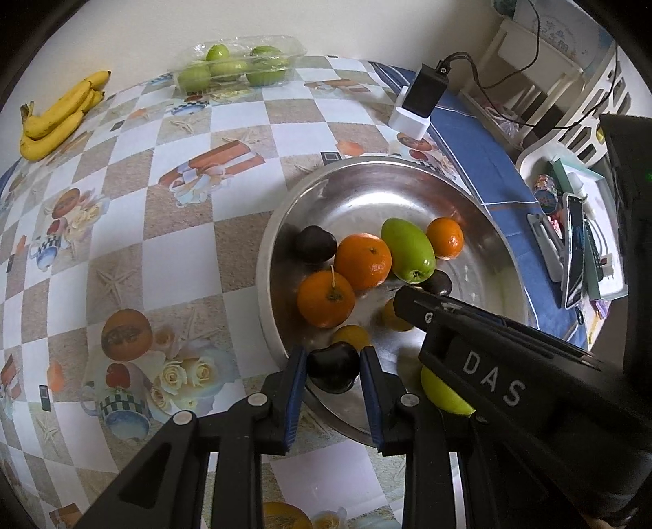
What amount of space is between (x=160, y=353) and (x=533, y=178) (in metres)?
0.64

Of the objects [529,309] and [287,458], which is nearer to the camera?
[287,458]

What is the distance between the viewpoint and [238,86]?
0.817 ft

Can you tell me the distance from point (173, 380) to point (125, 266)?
0.335ft

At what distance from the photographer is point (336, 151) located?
232 mm

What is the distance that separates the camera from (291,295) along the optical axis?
164 millimetres

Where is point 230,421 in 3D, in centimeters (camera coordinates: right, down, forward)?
(-3.1, 4.2, 6.6)

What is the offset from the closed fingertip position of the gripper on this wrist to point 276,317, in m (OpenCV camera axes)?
(-0.031, -0.017, 0.010)

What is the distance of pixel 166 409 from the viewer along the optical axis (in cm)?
13.0

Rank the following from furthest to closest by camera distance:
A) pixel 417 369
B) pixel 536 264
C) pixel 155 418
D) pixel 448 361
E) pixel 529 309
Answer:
pixel 536 264, pixel 529 309, pixel 417 369, pixel 155 418, pixel 448 361

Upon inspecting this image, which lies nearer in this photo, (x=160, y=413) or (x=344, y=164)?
(x=160, y=413)

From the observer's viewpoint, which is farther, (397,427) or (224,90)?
(224,90)

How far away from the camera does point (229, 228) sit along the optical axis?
0.599 feet

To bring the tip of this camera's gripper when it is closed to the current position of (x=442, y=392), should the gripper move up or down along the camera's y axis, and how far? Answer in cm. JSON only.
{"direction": "down", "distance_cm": 3.6}

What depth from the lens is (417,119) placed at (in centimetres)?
25.0

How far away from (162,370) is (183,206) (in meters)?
0.13

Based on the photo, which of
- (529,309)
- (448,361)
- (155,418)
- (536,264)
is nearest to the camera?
(448,361)

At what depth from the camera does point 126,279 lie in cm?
15.1

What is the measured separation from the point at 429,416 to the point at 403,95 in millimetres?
378

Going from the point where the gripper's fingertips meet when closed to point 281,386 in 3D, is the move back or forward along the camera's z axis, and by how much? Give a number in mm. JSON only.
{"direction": "back", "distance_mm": 44}

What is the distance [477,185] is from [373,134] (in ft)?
0.50

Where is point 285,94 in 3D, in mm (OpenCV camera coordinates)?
(-60, -255, 257)

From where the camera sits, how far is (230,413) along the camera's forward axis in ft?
0.23

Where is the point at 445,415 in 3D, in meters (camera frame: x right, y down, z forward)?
(0.039, 0.044, 0.071)

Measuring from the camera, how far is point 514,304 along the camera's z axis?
0.19 m

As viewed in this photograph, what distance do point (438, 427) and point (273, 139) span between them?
0.877 ft

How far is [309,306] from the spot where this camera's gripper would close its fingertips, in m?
0.03
